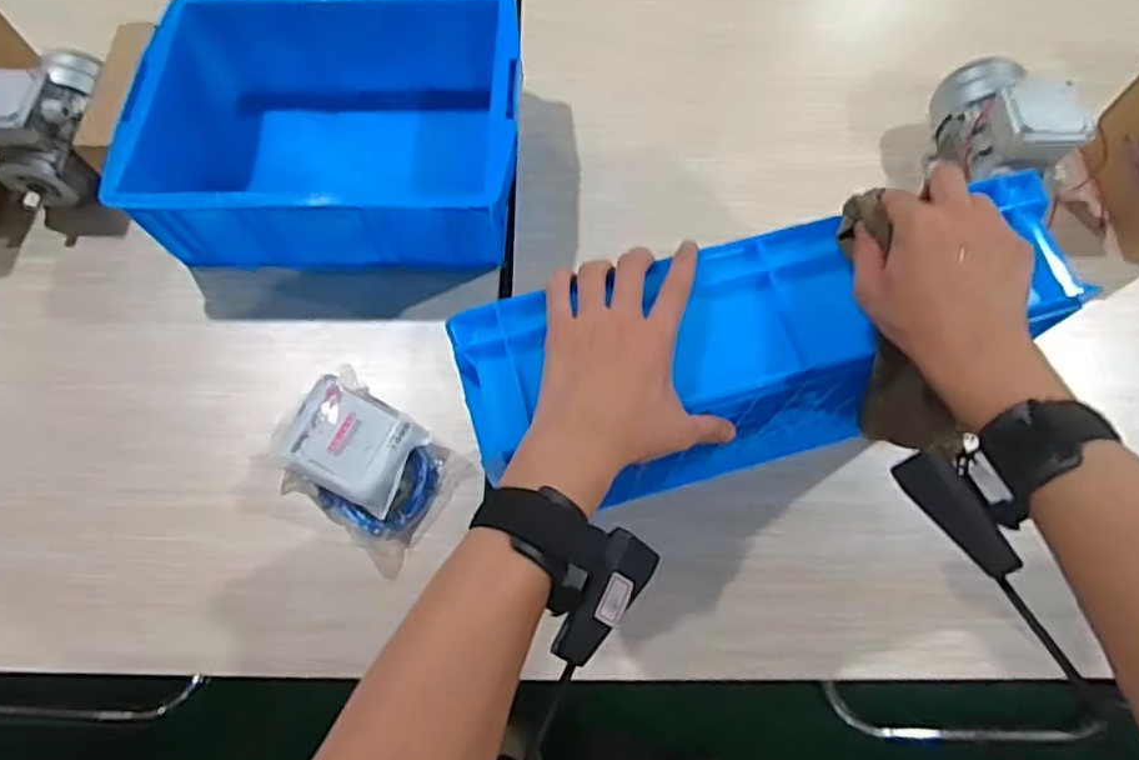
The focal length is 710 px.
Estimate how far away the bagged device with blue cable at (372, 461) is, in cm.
72.2
